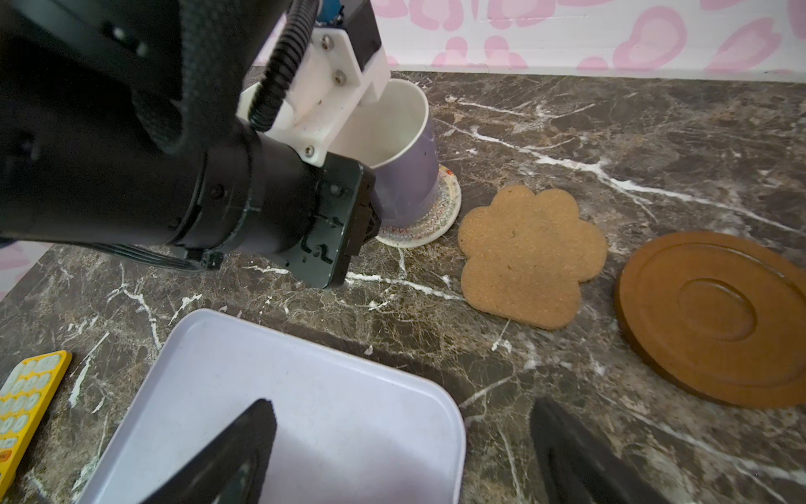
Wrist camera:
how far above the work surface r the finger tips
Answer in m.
0.136 m.
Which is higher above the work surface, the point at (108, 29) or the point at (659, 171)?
The point at (108, 29).
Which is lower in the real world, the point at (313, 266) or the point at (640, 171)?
The point at (640, 171).
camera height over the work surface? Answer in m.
0.239 m.
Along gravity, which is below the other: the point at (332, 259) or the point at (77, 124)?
The point at (332, 259).
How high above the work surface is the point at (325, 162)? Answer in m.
0.142 m.
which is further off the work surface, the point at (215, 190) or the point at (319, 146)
The point at (215, 190).
